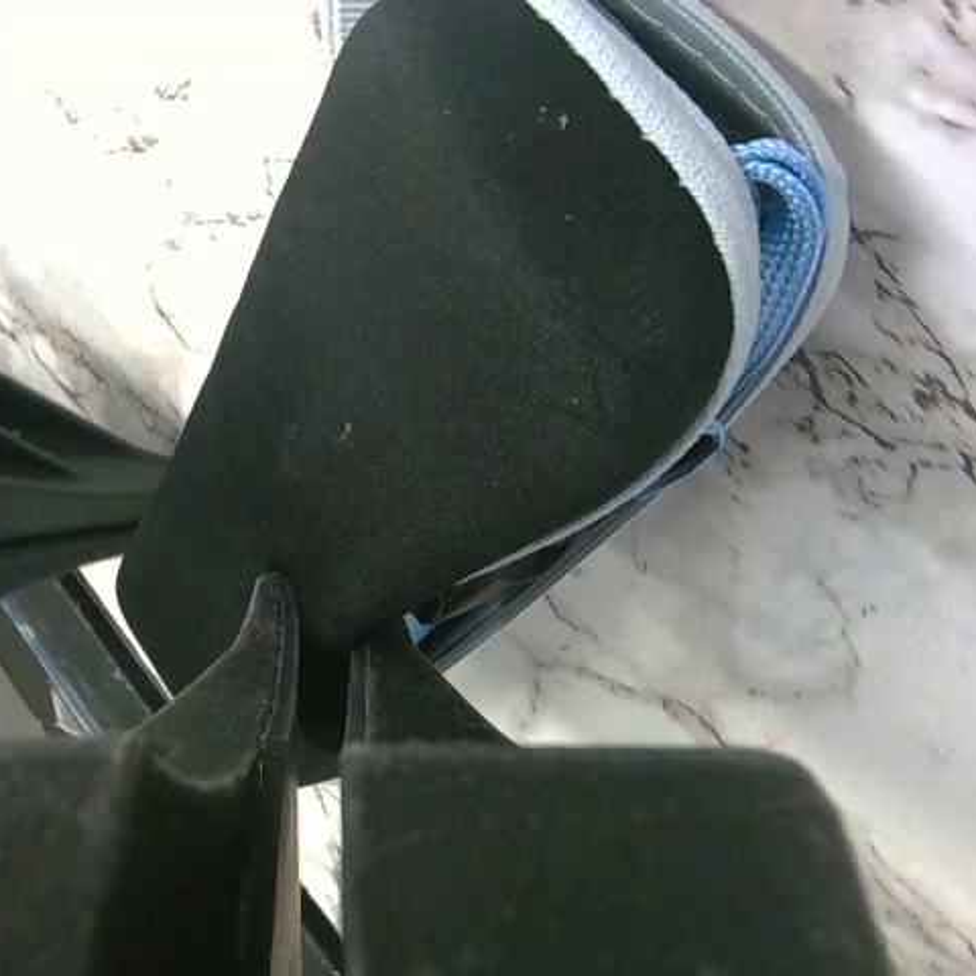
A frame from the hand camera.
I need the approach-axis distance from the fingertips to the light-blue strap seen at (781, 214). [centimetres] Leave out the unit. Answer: 0.9
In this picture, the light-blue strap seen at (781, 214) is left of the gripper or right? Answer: right
